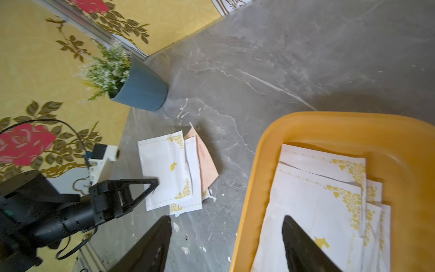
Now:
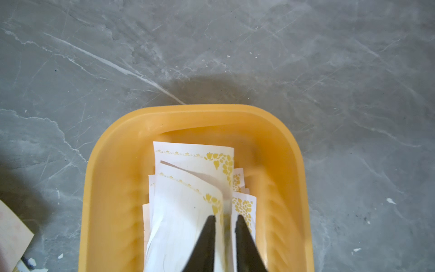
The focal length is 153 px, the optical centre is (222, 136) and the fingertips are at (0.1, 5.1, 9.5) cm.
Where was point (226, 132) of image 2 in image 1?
[357, 142]
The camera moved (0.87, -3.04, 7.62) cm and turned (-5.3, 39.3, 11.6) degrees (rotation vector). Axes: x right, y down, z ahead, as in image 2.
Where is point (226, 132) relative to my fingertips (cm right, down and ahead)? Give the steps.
In image 1: (357, 142)
Lens distortion: small, but non-square pixels can throw off triangulation
Estimated depth ≈ 17.5 cm
Right of the camera = (x - centre x) * depth / focal length = (226 - 222) * 17.5 / 153 = 0.5 cm
Down from the camera = (y - centre y) * depth / focal length = (132 - 136) * 17.5 / 153 = -0.5 cm
Offset = (right, down, depth) - fingertips = (0.5, -0.5, 17.5) - (0.1, 5.1, 9.5) = (0.4, -5.6, 8.0) cm
Between the fingers? no
